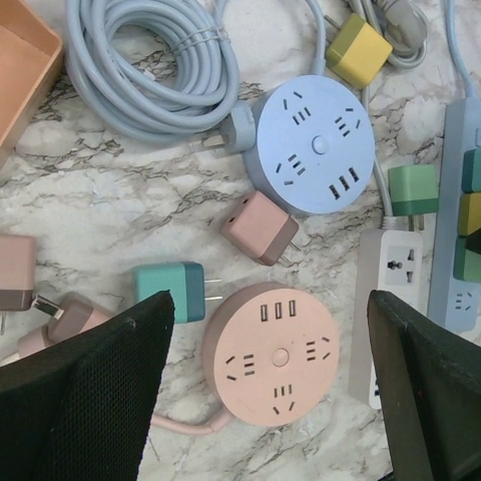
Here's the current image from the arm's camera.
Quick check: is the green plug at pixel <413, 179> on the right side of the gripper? Yes
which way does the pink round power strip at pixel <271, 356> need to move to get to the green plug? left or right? Right
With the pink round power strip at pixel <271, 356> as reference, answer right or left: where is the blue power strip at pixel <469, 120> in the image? Right
